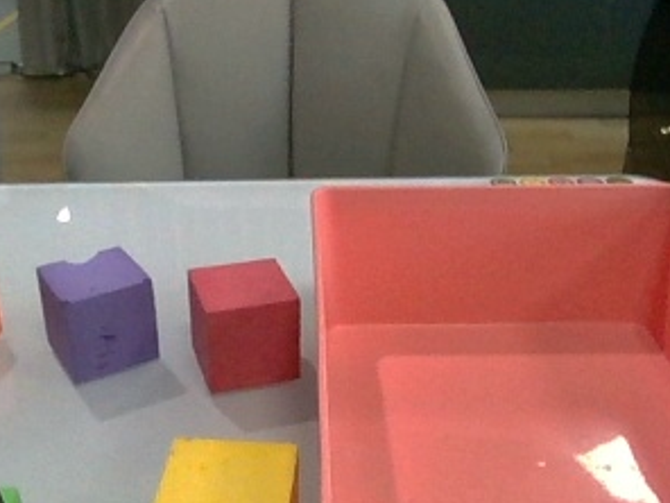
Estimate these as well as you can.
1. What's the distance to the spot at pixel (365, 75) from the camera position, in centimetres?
103.9 centimetres
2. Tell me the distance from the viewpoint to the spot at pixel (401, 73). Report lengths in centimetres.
103.3 centimetres
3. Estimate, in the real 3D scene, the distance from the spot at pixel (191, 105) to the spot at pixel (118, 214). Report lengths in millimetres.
258 millimetres
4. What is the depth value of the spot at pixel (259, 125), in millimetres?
1053 millimetres
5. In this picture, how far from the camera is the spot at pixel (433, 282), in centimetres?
62.2 centimetres
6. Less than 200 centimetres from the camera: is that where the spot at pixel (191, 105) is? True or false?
true
